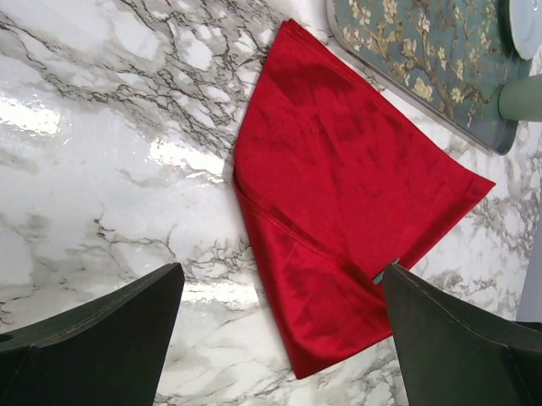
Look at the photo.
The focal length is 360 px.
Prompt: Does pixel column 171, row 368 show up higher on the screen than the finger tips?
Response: No.

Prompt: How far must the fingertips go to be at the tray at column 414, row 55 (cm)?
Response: About 38.5 cm.

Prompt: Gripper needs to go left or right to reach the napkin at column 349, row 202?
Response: Right.

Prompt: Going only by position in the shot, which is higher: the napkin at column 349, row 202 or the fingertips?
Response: The napkin at column 349, row 202.

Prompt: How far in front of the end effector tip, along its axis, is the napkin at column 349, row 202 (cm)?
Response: About 19.6 cm.

